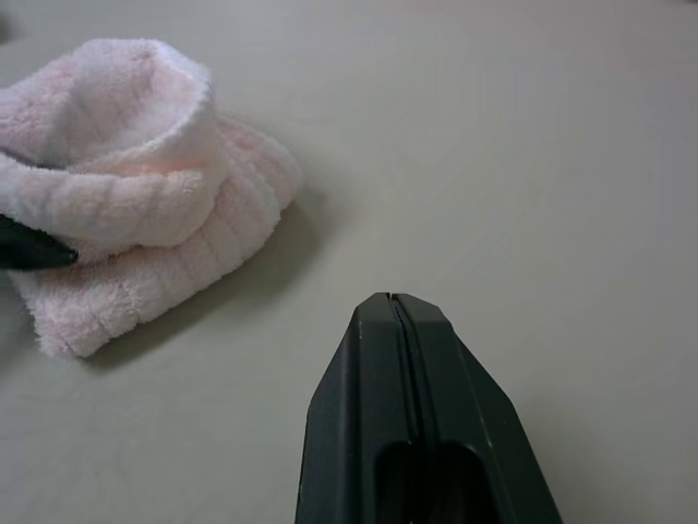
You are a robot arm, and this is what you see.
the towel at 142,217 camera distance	5.6 inches
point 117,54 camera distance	7.3 inches
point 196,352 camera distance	6.3 inches
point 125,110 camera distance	7.2 inches
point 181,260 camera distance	6.4 inches
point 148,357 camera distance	6.3 inches
